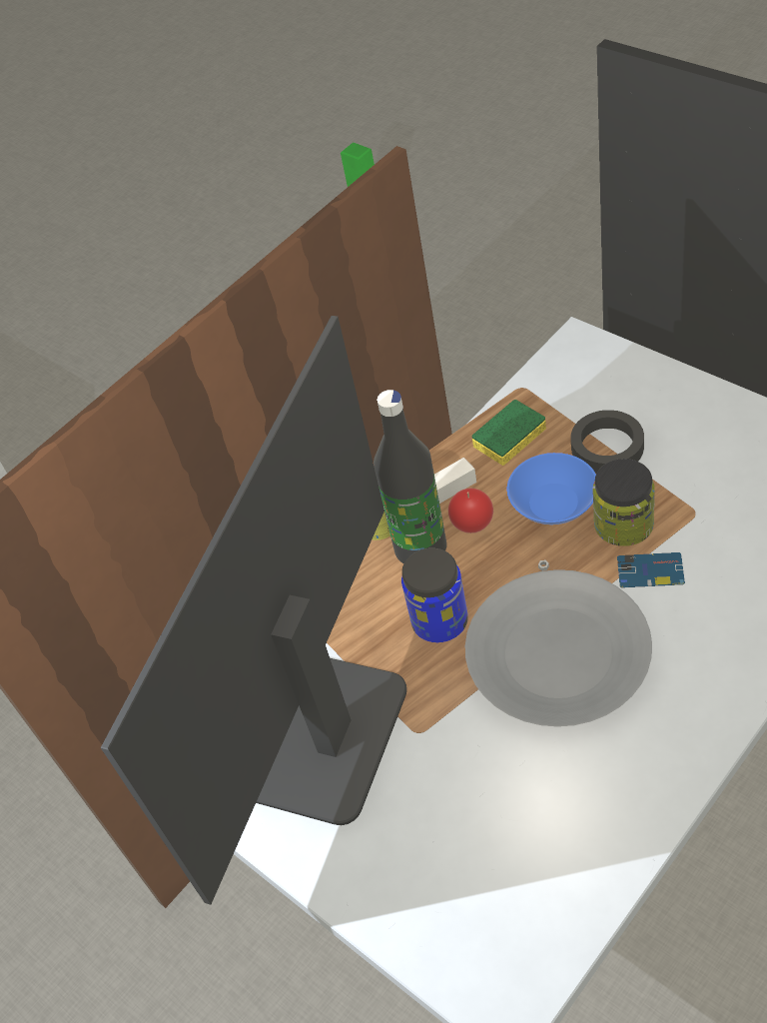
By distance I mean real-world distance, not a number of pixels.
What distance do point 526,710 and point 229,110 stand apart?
328.6 centimetres

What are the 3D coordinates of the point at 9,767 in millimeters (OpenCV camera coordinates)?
(-829, 568, 2761)

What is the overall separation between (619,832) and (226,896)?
125.1 cm

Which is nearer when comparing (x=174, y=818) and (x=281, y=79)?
(x=174, y=818)

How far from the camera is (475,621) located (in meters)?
1.654

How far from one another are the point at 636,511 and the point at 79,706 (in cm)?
95.1

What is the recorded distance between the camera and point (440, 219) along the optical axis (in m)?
3.759

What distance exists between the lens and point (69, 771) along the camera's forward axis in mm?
2061

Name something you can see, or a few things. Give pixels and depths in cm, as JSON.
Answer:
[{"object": "sponge", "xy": [508, 432], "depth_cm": 185.3}]

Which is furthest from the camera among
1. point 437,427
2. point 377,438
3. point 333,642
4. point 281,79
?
point 281,79

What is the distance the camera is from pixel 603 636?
5.345 feet

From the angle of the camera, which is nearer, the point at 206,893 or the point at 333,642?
the point at 206,893

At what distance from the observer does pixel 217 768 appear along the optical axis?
130.4cm

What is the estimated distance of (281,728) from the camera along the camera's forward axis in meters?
1.452

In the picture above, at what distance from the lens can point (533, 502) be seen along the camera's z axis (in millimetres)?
1790

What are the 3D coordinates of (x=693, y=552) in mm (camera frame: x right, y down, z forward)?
(423, 56, 1697)

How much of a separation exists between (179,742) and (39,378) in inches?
101.11

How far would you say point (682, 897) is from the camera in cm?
235.1
